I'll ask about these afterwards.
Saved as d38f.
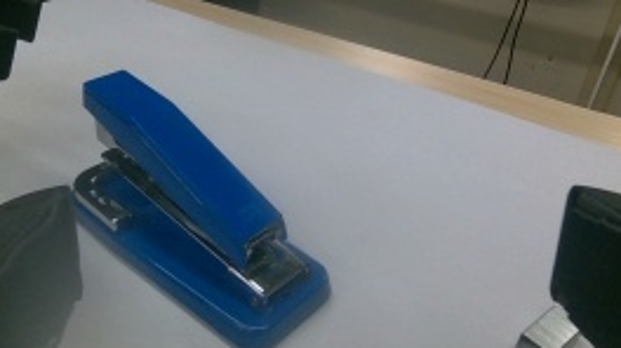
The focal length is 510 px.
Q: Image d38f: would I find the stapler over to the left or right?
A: Left.
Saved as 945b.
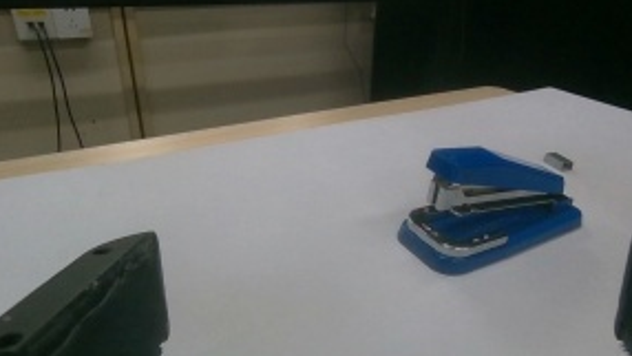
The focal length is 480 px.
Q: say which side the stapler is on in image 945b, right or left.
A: Right.
